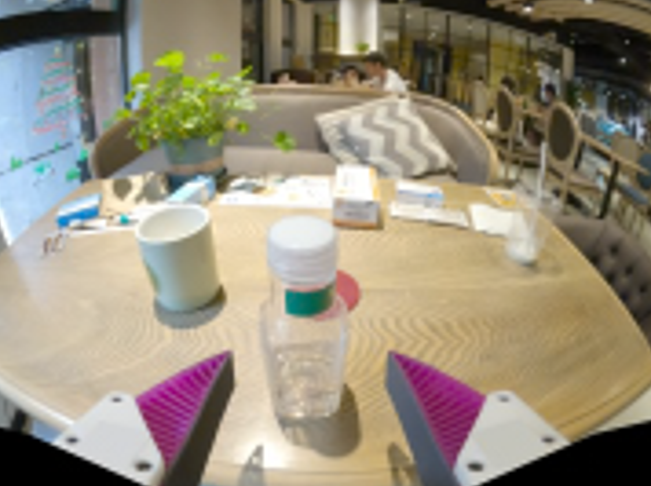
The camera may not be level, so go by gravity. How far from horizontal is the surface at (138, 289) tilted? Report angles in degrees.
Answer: 0
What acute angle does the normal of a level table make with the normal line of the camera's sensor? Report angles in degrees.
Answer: 57
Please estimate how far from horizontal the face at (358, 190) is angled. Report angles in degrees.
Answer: 1
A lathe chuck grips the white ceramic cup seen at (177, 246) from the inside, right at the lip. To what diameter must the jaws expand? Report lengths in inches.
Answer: 3
